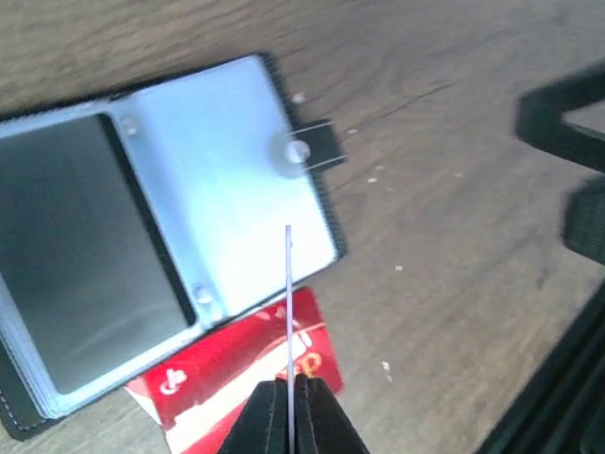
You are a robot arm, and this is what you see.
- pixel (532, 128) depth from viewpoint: 160 mm
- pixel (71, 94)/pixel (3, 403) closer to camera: pixel (3, 403)
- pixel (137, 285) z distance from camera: 172 mm
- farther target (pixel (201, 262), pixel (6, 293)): pixel (201, 262)
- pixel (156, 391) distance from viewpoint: 185 mm
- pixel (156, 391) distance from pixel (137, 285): 45 mm
